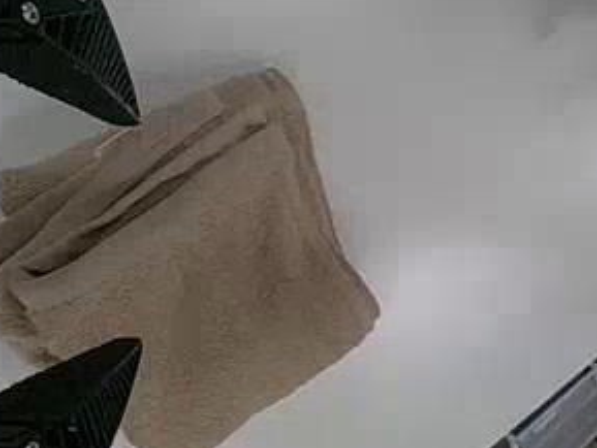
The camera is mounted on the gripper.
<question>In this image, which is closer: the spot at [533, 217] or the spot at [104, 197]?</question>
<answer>The spot at [104, 197].</answer>
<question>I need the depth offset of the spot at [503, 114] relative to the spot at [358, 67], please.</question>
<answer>by 3 in</answer>
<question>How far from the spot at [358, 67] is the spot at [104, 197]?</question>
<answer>Roughly 8 in in a straight line.</answer>
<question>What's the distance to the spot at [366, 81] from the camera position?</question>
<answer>Roughly 13 in.</answer>
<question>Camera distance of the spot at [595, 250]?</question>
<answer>Approximately 19 in.</answer>
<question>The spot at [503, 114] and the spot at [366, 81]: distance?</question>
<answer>Roughly 6 in.</answer>
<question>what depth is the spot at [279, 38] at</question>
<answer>The camera is 12 in from the spot at [279, 38].</answer>
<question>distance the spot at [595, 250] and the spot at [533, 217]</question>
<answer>It's about 5 in.</answer>
